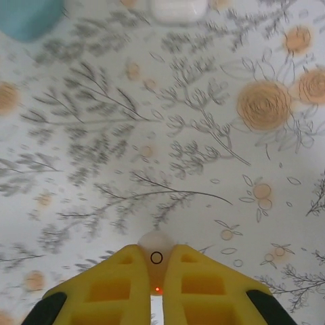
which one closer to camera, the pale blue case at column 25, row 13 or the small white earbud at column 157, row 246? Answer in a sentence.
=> The nearer one is the small white earbud.
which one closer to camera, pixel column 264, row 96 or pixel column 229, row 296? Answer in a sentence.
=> The nearer one is pixel column 229, row 296.
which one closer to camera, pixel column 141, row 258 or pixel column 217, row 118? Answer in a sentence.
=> The nearer one is pixel column 141, row 258.
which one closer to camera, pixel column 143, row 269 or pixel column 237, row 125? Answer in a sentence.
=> The nearer one is pixel column 143, row 269.
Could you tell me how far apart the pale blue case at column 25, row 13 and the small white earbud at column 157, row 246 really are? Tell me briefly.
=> 21.3cm or so.
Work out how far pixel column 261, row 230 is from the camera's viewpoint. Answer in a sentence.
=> The depth is 20.1cm.
